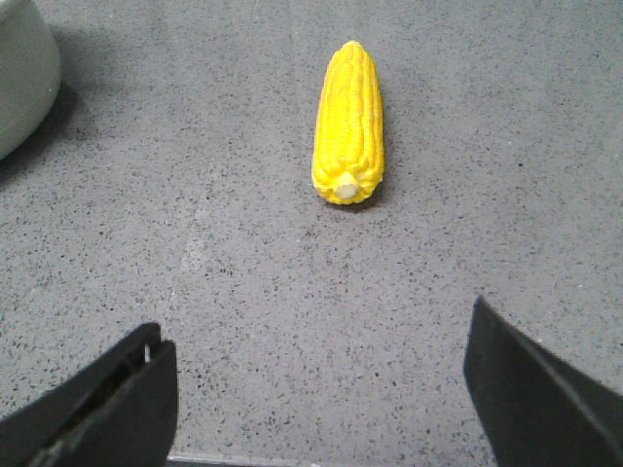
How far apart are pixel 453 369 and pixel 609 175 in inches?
7.97

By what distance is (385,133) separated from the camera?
1.291 ft

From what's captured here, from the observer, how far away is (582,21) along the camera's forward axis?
48.9 cm

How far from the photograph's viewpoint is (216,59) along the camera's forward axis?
469mm

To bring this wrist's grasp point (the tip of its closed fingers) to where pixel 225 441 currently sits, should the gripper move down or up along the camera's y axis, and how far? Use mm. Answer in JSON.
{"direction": "down", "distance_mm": 81}

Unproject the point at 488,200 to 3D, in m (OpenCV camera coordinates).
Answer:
(0.128, -0.015, 0.344)

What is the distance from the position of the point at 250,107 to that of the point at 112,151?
0.394ft

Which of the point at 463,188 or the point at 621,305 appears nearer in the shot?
the point at 621,305

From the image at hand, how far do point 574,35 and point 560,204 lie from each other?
23.3cm

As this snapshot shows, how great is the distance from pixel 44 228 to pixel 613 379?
370 millimetres

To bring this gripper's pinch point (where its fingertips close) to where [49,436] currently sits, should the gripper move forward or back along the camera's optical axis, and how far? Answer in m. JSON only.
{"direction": "back", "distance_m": 0.047}

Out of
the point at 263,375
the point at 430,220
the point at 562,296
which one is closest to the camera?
the point at 263,375

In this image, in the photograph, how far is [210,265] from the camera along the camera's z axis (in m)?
0.317

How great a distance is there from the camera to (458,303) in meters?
0.293

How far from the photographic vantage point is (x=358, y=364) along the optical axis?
27.1 cm

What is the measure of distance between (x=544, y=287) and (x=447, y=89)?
0.677 feet

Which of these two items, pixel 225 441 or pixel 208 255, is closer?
pixel 225 441

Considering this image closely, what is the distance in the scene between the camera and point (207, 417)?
256 mm

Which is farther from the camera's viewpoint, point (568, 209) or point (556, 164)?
point (556, 164)

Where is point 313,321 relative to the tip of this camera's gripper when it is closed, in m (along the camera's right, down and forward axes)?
(0.000, 0.028, 0.172)

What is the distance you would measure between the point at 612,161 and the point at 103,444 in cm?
39.5

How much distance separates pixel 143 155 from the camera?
1.265ft

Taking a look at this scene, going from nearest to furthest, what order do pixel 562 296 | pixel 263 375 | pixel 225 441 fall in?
pixel 225 441 → pixel 263 375 → pixel 562 296

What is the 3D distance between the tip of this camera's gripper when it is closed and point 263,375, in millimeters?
164

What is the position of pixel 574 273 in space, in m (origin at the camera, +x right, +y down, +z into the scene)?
(0.167, 0.032, 0.303)

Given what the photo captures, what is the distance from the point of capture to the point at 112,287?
1.013ft

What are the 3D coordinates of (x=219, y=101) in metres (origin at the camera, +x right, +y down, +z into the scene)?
(-0.079, -0.107, 0.427)
